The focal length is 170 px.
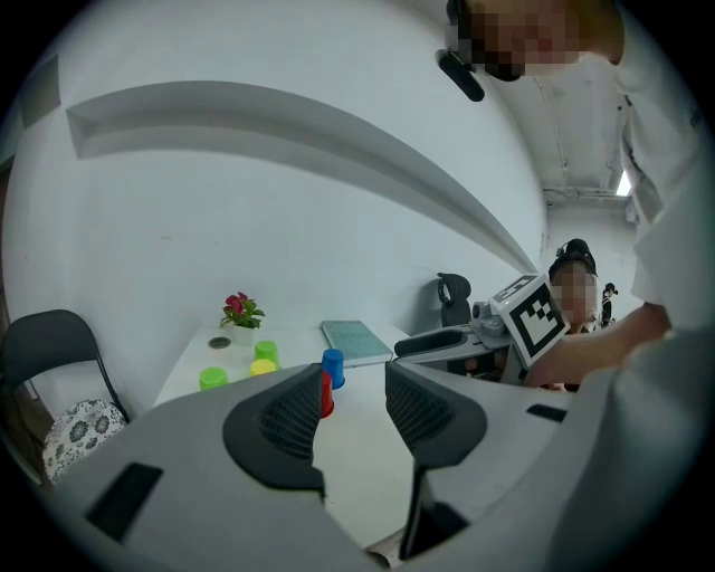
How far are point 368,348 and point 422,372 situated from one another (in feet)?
1.434

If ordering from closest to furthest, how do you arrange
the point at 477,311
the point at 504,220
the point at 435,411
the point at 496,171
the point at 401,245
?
1. the point at 435,411
2. the point at 477,311
3. the point at 401,245
4. the point at 496,171
5. the point at 504,220

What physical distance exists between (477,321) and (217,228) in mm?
660

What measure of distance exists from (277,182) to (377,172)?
388 mm

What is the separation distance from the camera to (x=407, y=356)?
170 millimetres

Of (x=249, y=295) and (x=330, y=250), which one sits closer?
(x=249, y=295)

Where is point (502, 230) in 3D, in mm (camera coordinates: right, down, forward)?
(1114, -403, 1033)

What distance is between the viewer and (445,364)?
0.462 feet

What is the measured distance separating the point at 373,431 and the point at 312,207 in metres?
0.636

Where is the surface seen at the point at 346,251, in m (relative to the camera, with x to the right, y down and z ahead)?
(-0.039, -0.118, 0.634)

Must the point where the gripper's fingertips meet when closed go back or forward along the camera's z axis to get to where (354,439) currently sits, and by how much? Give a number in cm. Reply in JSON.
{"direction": "forward", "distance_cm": 12.4}

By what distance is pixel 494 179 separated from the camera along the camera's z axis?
2.679ft

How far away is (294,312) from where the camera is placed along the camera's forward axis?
588 millimetres

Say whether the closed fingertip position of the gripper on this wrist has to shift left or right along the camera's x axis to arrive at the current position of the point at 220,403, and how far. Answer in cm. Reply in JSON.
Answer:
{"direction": "left", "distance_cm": 7.0}

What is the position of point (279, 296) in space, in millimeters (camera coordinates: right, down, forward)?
(-268, 47, 554)

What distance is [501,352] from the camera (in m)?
0.133

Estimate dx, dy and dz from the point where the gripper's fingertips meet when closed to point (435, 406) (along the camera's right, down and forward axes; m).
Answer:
(0.029, 0.005, -0.045)

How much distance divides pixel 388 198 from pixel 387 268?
1.000 feet

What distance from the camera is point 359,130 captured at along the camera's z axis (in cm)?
43.7

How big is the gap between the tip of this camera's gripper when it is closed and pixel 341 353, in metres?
0.291

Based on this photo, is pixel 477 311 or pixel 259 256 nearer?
pixel 477 311

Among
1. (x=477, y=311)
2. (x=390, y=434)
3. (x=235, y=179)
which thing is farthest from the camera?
(x=235, y=179)

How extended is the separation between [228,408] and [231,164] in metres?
0.634

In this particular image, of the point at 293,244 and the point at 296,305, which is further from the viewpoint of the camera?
the point at 296,305

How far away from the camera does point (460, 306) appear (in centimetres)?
80.5

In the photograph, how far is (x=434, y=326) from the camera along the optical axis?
1.012 metres

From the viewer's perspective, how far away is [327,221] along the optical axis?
0.576 meters
